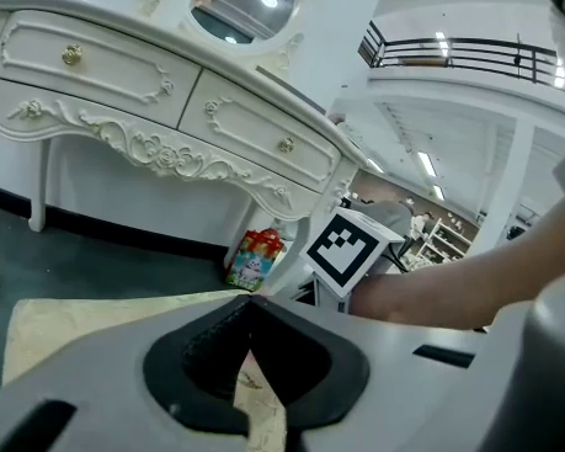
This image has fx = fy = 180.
[request] Give an estimate of the distance between the point at (316,81) and the point at (105,94). Give it in centimeters. Tell me briefly.
[reply] Around 83.3 cm, point to point.
[request] closer to camera: the point at (316,81) or the point at (216,80)? Tell me briefly.
[reply] the point at (216,80)
[request] Give me the depth of the point at (168,265). Give it in centimeters. Tell me briefly.
[reply] 75.4 cm from the camera.
